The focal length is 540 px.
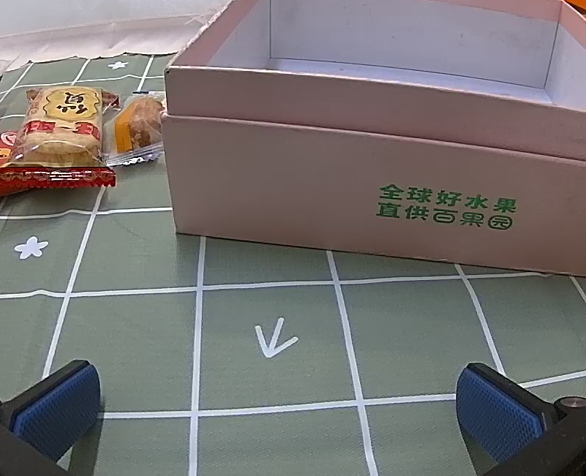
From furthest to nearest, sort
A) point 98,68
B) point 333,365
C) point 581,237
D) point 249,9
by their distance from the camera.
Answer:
point 98,68 > point 249,9 > point 581,237 > point 333,365

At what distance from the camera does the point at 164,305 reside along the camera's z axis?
17.9 cm

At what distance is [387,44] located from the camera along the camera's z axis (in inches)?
13.08

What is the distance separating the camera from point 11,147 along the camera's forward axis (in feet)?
0.802

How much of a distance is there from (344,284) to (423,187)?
0.141ft

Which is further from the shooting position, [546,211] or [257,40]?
[257,40]

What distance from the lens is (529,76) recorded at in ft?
1.085

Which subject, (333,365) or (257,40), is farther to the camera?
(257,40)

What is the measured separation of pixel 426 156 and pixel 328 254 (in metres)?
0.052

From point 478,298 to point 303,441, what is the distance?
8.3 centimetres

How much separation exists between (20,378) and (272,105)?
11.8 centimetres

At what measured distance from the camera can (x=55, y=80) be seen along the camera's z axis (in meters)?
0.336

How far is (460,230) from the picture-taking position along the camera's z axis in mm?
187

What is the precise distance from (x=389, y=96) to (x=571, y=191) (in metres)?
0.072

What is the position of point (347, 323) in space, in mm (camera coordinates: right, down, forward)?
(17, 28, 174)

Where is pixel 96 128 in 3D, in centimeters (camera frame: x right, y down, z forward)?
(-8.9, -5.0, 23.5)

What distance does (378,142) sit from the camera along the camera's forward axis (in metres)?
0.172

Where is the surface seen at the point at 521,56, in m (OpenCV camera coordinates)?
(0.151, -0.120, 0.324)

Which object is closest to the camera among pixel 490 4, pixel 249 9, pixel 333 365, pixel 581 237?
pixel 333 365

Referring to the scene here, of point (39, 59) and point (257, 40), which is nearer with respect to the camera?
point (257, 40)

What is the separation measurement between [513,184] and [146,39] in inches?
12.07

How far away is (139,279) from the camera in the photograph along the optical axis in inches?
7.41

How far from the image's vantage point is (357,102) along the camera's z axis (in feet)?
0.541
